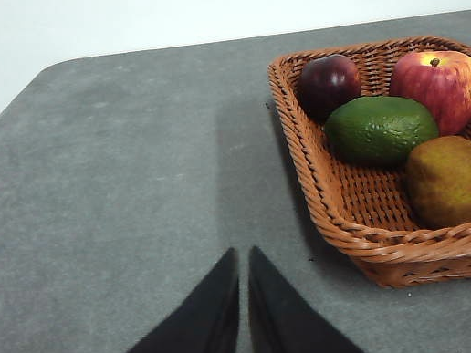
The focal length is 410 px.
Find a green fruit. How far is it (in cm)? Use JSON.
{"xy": [371, 131], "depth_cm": 30.7}
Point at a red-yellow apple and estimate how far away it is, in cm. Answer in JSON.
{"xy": [441, 79], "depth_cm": 32.6}
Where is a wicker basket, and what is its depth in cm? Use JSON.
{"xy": [358, 204], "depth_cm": 30.0}
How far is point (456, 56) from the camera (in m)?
0.343
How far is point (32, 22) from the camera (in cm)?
66.2
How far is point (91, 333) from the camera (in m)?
0.245
